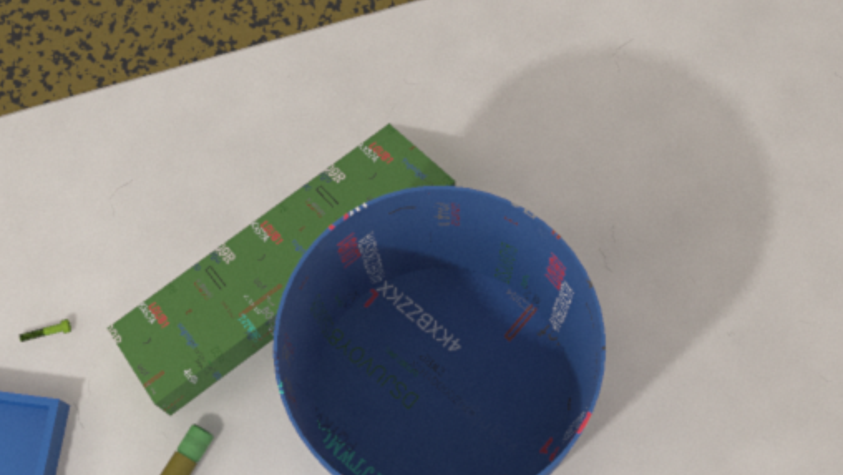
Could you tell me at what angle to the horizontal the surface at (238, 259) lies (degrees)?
32 deg

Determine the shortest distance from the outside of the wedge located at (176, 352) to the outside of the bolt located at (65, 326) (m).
0.015 m

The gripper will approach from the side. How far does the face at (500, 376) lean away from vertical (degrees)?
90 deg

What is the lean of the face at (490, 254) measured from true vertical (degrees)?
3 deg

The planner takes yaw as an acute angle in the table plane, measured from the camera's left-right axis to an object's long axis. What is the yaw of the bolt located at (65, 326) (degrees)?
15 deg

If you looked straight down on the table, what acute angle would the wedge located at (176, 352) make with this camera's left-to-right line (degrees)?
38 deg

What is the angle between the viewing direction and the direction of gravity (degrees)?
17 deg

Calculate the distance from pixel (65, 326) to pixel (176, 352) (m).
0.057 m

